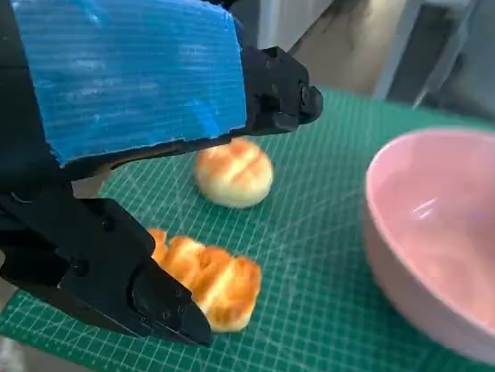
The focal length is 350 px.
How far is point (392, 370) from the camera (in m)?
0.26
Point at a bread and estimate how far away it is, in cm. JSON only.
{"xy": [235, 171], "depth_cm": 32.6}
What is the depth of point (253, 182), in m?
0.33
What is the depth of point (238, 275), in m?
0.26
